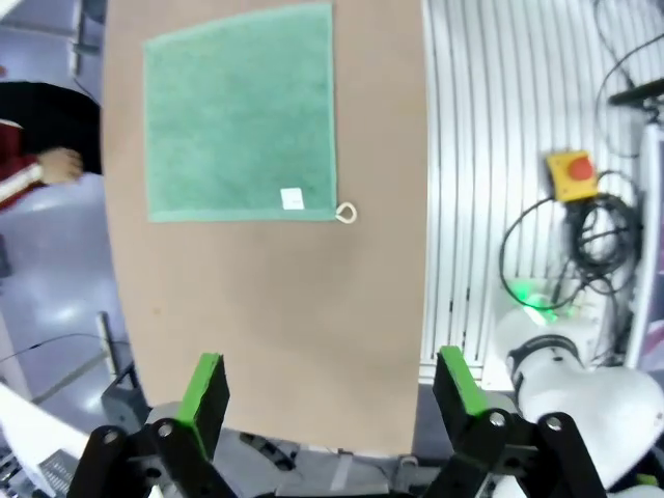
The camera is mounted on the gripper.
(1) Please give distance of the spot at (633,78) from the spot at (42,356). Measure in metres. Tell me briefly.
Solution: Roughly 3.604 metres.
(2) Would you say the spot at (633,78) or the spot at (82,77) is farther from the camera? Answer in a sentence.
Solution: The spot at (82,77) lies farther out.
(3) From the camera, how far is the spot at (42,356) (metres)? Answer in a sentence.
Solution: That's 2.317 metres.
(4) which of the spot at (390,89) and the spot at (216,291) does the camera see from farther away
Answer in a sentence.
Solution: The spot at (216,291) is more distant.
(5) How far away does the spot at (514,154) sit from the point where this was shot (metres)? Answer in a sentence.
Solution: I'd estimate 0.586 metres.
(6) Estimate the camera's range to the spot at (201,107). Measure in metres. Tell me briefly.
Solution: Around 0.554 metres.
